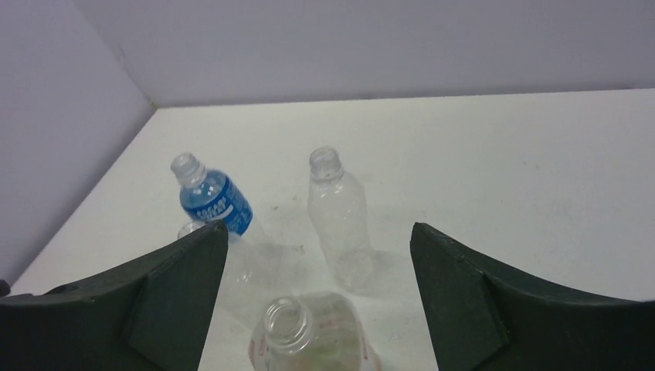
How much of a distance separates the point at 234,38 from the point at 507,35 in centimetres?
48.4

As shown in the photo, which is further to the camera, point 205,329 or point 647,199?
point 647,199

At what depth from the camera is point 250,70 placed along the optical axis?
27.57 inches

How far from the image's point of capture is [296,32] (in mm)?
608

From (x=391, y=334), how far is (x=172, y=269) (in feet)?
1.15

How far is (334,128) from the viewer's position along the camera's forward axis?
2.135 ft

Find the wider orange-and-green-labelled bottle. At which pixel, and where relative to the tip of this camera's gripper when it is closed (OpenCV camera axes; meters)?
(305, 336), offset (-0.009, 0.075, 0.057)

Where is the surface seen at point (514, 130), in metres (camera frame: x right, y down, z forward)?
(0.307, -0.089, 0.540)

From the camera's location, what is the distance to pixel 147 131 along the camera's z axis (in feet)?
2.66

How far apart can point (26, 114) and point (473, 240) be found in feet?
2.56

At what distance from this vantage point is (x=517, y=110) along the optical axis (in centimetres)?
56.5

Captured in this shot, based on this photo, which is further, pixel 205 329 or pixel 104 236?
pixel 104 236

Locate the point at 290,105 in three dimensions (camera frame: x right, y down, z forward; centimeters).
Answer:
(-7.7, -17.5, 73.7)

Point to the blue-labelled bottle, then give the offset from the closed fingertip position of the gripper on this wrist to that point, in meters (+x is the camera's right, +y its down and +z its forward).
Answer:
(212,199), offset (-0.120, -0.002, 0.215)

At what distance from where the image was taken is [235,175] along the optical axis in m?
0.63

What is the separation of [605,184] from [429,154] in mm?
236

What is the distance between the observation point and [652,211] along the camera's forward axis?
406mm

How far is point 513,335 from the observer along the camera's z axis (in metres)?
0.07
